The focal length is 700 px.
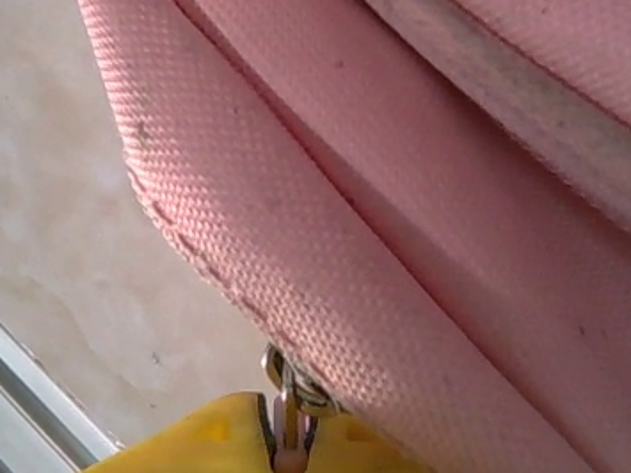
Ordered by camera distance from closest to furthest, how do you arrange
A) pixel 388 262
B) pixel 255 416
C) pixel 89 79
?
pixel 388 262, pixel 255 416, pixel 89 79

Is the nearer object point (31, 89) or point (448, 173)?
point (448, 173)

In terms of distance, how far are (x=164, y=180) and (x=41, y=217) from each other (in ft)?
0.424

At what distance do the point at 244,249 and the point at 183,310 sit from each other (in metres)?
0.112

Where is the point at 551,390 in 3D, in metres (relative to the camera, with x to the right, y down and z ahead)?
(0.021, 0.013, 0.063)

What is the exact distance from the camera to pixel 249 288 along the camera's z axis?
0.203 ft

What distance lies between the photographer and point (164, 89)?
0.063 meters

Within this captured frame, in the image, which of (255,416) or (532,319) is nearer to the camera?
(532,319)

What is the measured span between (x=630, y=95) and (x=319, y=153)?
0.028m

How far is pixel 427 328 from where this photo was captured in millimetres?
60

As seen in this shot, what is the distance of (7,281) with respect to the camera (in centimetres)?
19.0

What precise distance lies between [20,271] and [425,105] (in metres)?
0.151

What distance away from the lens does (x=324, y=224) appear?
61 mm

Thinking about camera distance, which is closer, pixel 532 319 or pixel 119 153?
pixel 532 319

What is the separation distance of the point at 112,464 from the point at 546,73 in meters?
0.059

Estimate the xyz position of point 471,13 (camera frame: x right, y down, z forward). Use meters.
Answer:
(0.015, -0.021, 0.066)

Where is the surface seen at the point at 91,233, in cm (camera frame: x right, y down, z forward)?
(-5.6, -0.1, 17.4)

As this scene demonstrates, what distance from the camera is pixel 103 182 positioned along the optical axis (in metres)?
0.168

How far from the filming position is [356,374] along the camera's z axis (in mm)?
59

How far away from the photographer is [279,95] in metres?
0.063

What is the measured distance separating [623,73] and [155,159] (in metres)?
0.043

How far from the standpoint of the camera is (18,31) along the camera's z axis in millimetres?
166

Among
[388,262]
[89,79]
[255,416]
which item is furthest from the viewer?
[89,79]
